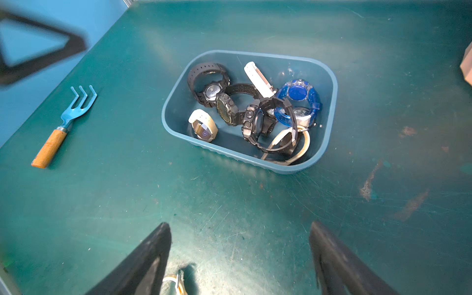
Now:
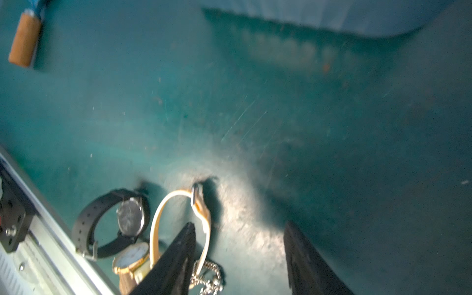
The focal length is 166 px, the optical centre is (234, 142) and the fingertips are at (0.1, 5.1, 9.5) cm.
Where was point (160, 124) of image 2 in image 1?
[155, 220]
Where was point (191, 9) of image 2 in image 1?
[184, 142]
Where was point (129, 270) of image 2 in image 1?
out of view
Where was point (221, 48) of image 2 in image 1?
[202, 168]
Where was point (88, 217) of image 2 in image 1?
out of view
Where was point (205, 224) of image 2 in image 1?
out of view
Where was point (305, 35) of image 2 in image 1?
[250, 165]
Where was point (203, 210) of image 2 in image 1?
[183, 293]
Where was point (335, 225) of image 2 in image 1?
out of view
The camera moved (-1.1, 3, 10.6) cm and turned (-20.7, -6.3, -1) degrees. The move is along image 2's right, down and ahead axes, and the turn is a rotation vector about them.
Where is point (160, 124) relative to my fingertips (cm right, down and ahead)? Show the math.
Same point in image 1: (155, 220)
Lens distortion: small, but non-square pixels can throw off triangulation
Estimated depth ~ 18.8 cm
Right of the camera = (x - centre x) * depth / focal length = (160 - 234) * 18.8 / 166 = -8.4 cm
Down from the camera = (y - centre y) * depth / focal length = (124 - 142) * 18.8 / 166 = -2.0 cm
From the fingertips = (right, down, depth) - fingertips = (-8.4, -2.0, 18.8) - (0.1, 5.1, 9.5) = (-8.5, -7.1, 9.3) cm
Is that point where the fingertips would close? no
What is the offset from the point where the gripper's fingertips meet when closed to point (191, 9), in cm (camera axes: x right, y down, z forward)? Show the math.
Same point in image 1: (184, 142)
Lens distortion: small, but non-square pixels can throw off triangulation
Estimated depth ~ 19.0 cm
Right of the camera ~ -5.0 cm
Down from the camera ~ -14.3 cm
From the fingertips = (right, down, depth) - fingertips = (-5.0, -14.3, 19.0) - (0.1, 5.1, 9.5) = (-5.1, -19.4, 9.5) cm
Is that point where the fingertips would close? no
